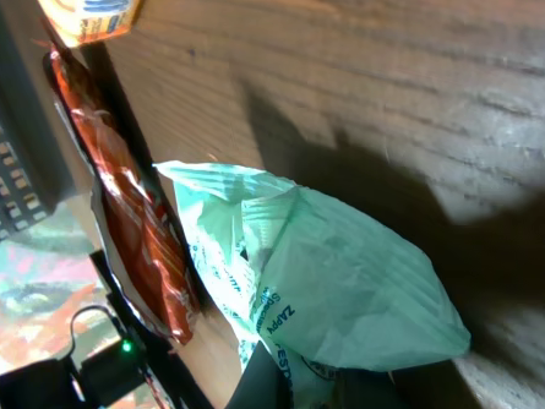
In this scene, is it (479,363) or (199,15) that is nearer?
(479,363)

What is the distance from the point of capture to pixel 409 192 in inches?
2.79

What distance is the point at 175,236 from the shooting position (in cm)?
21.4

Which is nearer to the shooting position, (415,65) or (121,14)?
(415,65)

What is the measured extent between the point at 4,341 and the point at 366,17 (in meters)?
1.221

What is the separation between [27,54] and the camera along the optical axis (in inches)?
15.15

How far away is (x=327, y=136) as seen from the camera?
3.28 inches

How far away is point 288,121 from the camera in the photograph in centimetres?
9.2

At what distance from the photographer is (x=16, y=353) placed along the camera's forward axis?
1041 mm

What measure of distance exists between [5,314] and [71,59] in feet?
3.364

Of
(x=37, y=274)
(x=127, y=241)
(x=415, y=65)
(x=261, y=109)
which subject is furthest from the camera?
(x=37, y=274)

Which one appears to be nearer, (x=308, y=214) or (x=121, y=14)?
(x=308, y=214)

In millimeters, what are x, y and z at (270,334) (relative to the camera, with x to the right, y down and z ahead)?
(0, 23, 70)

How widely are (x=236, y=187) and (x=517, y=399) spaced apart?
6.6 cm

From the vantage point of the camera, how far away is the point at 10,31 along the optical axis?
0.391 metres

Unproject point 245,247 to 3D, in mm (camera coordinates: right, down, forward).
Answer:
(-5, 9, 80)

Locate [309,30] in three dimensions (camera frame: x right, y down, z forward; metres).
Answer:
(0.007, -0.033, 0.075)

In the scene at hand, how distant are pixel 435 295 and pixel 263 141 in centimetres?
5.9

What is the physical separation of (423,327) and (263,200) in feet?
0.123

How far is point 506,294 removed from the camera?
62 mm

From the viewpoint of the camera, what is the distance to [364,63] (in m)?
0.067

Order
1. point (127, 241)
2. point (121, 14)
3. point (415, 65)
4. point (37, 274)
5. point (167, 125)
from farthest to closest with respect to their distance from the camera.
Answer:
point (37, 274) > point (127, 241) > point (167, 125) > point (121, 14) > point (415, 65)

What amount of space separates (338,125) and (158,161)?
0.425 feet
